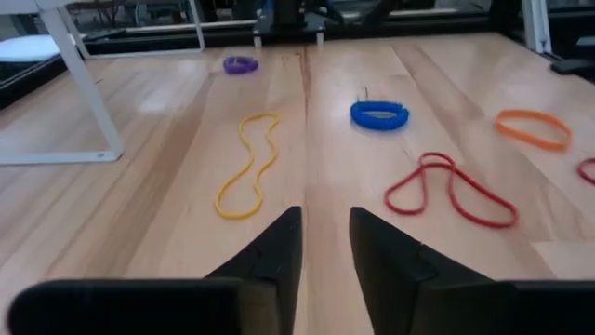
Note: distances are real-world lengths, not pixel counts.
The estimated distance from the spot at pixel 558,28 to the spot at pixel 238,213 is 62.1cm.
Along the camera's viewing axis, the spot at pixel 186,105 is 36.0cm out.
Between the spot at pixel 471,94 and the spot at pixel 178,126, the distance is 32.9cm.
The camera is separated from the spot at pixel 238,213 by 21.6cm.
